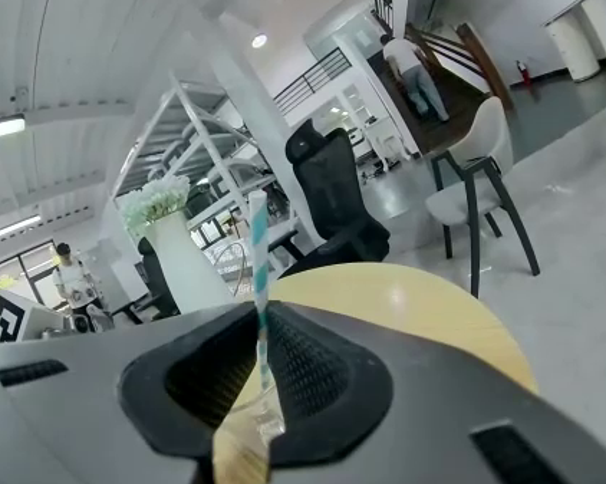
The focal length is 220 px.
depth to the teal-and-white striped straw @ (x=260, y=239):
0.3 ft
farther-by the spot at (x=241, y=197) vs the spot at (x=286, y=382):
3.9 ft
dist the teal-and-white striped straw @ (x=260, y=239) to the spot at (x=461, y=174):
4.7 ft
the spot at (x=356, y=35) depth from viewpoint:
16.4 ft
farther from camera (the spot at (x=88, y=233) vs the spot at (x=430, y=141)):
The spot at (x=88, y=233)
the spot at (x=461, y=174) camera range:
3.6 ft
the spot at (x=356, y=35) ↔ the spot at (x=430, y=141) distance:
17.9 ft
depth at the spot at (x=101, y=224):
13.1 ft
